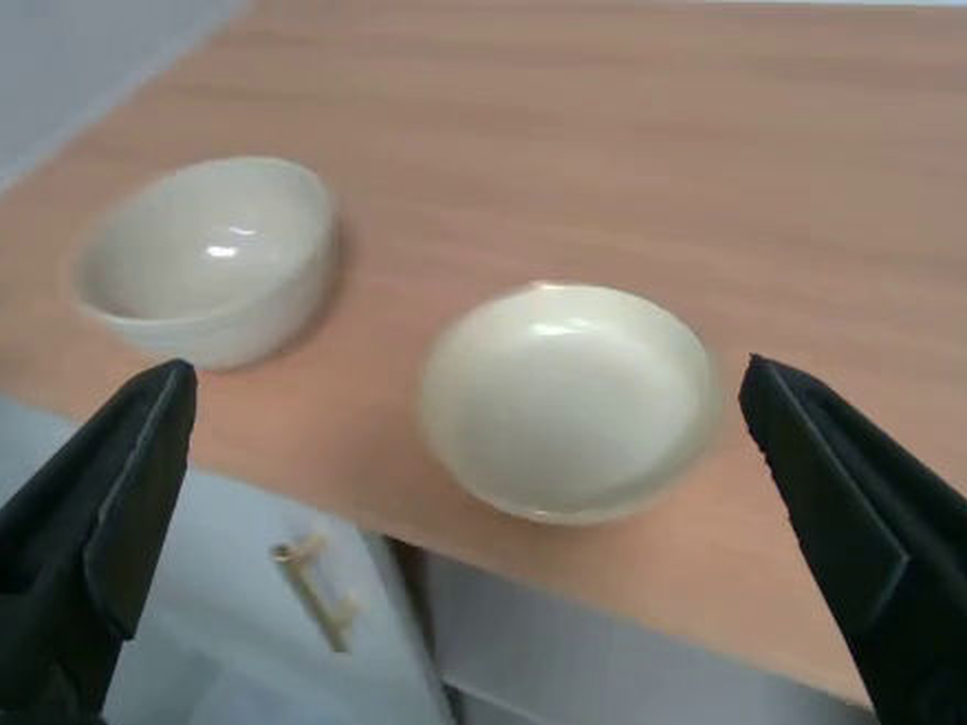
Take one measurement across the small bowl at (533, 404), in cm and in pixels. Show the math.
Physical size ≈ 14.4 cm
Opposite edges: (419, 404), (719, 404)
Size in pixels = 719 − 419 = 300 px
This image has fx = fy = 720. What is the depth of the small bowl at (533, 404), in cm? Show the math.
Depth = focal length × physical size / size in pixels = 720 × 14.4 / 300 = 34.6 cm
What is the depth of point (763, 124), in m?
0.506
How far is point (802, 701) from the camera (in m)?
0.589
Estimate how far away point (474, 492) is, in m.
0.328
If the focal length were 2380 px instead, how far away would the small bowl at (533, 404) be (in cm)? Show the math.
Depth = focal length × physical size / size in pixels = 2380 × 14.4 / 300 = 114.2 cm
